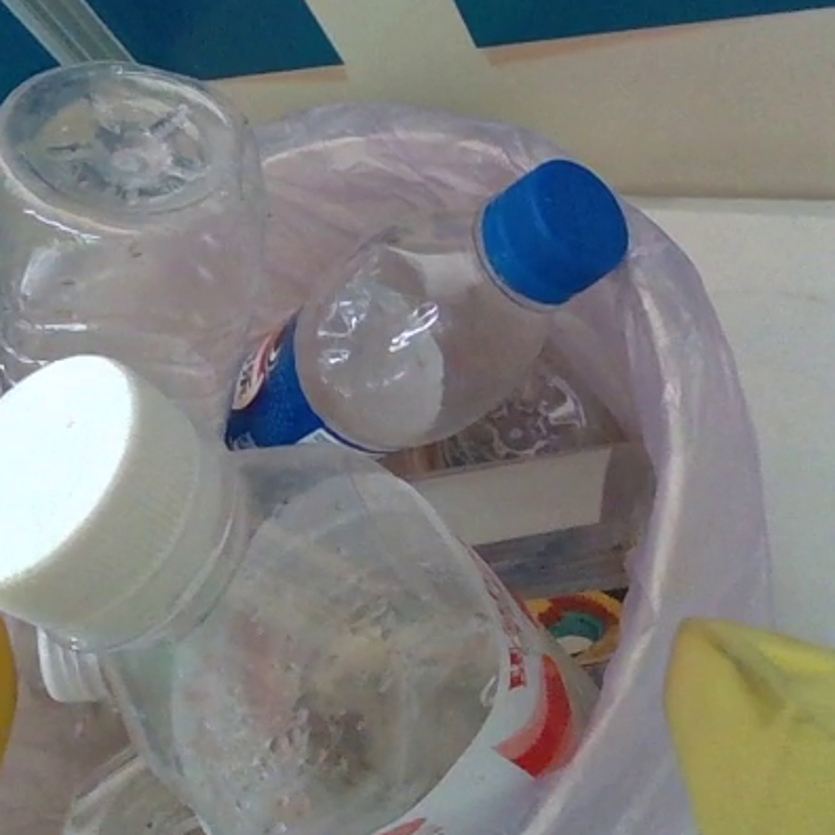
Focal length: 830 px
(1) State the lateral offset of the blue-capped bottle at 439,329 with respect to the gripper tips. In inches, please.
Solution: right 1.0 in
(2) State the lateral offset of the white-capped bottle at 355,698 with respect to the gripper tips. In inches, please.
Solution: right 0.1 in
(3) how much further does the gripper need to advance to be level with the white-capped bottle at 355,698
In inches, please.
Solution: 0.8 in
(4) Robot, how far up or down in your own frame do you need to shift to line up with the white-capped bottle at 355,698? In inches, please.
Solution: down 1.2 in
